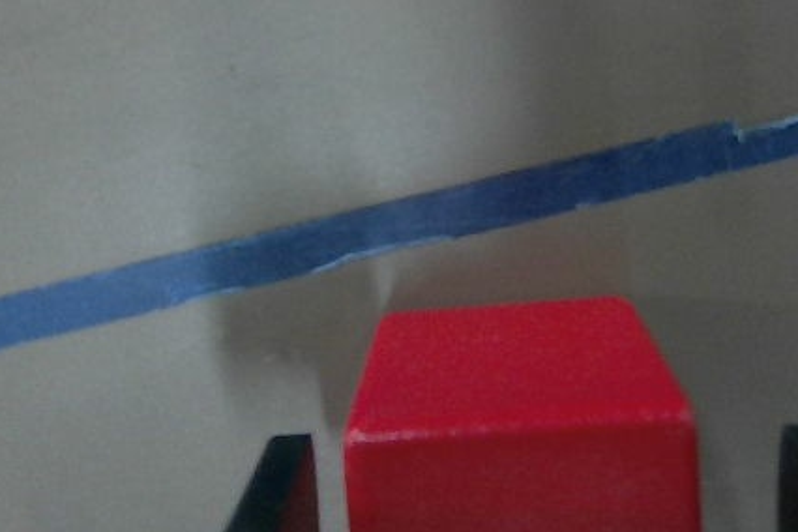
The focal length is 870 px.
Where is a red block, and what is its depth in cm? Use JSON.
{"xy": [521, 435], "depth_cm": 11.7}
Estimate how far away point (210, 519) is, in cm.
17.1
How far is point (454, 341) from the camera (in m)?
0.15
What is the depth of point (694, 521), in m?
0.12
